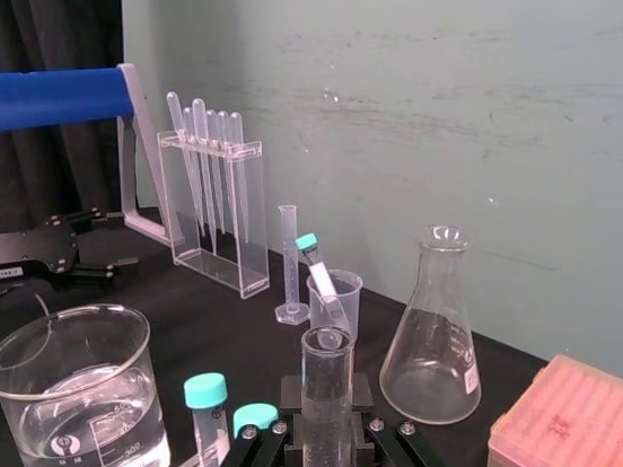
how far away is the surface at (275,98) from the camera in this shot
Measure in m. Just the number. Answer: 0.970
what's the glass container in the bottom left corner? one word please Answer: beaker
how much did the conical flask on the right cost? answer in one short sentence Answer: i can't tell its price from a photo.
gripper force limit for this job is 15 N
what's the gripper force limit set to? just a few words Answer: it's 15 N
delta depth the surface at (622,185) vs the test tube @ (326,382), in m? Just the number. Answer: 0.423
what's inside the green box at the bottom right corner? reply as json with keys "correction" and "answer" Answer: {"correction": "the box at the bottom right is pink, not green", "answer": "can't tell for sure, but rows of something show through the lid"}
